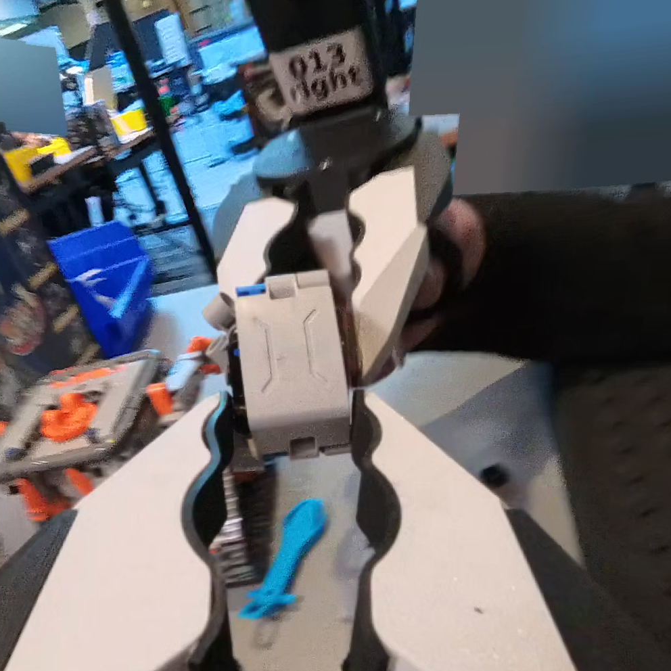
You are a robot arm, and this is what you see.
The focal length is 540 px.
the point at 308,76 distance from lens - 26.6 centimetres
depth of the point at 174,261 - 352.7 centimetres
viewer distance to the point at 287,388 - 12.8 centimetres
Euclidean distance the point at 174,261 to the point at 529,346 - 337.9 centimetres
lens-to-point at 646,499 distance - 26.5 centimetres
distance from the point at 308,76 to the point at 646,499 - 25.0 centimetres
camera range to the point at 101,53 - 332.8 centimetres
the point at 456,361 depth from viewpoint - 44.9 centimetres
